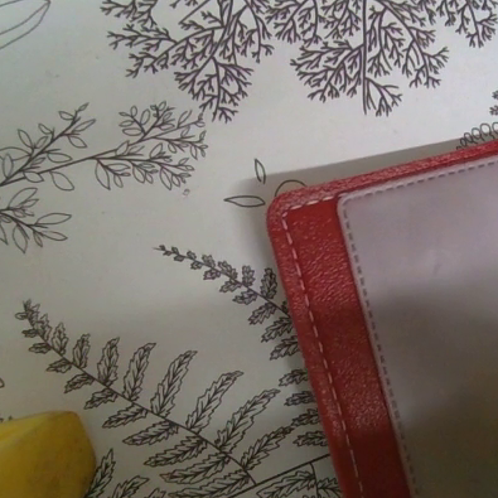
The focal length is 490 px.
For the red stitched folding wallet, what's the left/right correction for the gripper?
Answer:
Just about 2.1 cm to the right.
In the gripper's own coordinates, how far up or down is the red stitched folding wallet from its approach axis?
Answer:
Just 2.6 cm up.
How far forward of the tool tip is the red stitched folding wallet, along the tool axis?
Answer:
Approximately 1.4 cm.
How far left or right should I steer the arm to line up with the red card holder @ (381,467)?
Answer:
Estimate: 1.2 cm to the right.
